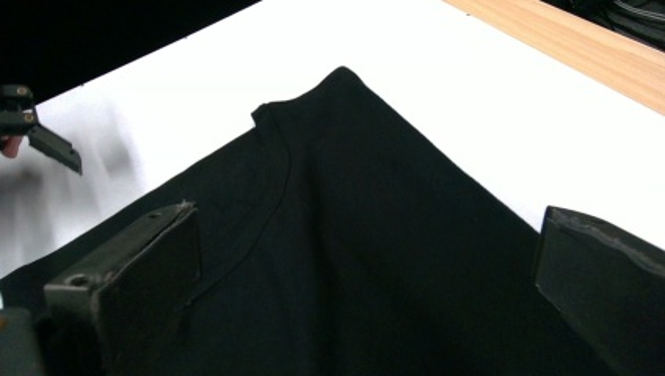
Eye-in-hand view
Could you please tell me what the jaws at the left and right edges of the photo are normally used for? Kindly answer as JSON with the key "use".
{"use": "gripping and holding objects"}
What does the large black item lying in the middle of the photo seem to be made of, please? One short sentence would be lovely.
It seems to be made of fabric.
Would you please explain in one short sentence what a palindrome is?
A palindrome is a word or phrase that reads the same forwards and backwards.
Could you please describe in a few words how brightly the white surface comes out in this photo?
Very bright, almost overexposed.
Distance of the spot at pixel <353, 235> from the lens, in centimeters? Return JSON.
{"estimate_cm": 22.8}
